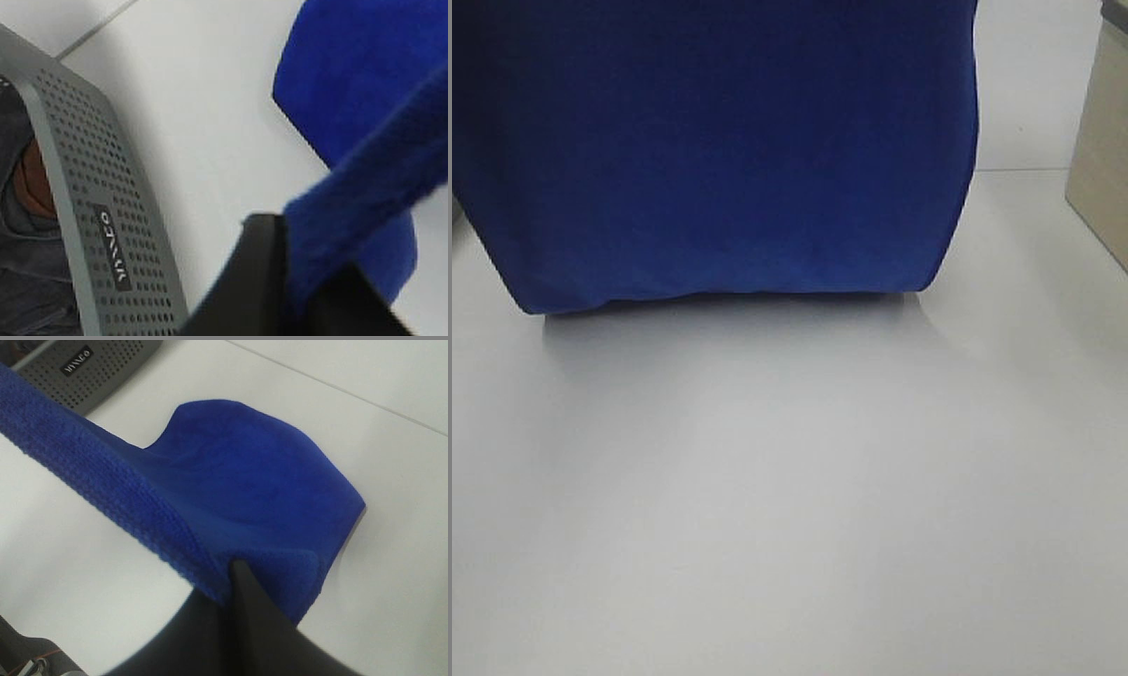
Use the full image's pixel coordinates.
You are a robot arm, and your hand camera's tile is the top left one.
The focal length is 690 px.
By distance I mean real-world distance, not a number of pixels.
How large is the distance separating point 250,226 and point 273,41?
46.4 centimetres

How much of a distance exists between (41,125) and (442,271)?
0.937 feet

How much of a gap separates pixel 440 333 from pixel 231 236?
6.56 inches

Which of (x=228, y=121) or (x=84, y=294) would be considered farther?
(x=228, y=121)

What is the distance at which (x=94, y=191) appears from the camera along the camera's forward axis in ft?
1.48

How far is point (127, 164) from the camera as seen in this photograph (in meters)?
0.52

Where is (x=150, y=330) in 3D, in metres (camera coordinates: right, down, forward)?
(-0.045, 0.100, 0.454)

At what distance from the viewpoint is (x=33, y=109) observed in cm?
42.2

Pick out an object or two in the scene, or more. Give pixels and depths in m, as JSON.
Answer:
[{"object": "basket", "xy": [105, 226], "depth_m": 0.444}]

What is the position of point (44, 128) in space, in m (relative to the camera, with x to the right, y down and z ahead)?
(-0.105, -0.024, 0.417)

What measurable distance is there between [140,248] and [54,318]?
0.10 metres

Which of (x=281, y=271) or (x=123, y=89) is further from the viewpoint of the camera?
(x=123, y=89)

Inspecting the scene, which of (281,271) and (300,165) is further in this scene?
(300,165)

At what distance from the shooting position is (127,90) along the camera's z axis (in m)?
0.60

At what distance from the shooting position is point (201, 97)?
57.5cm

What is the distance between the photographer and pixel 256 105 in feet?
1.83

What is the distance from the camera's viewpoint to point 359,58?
493 millimetres

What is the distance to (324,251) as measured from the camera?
101 millimetres
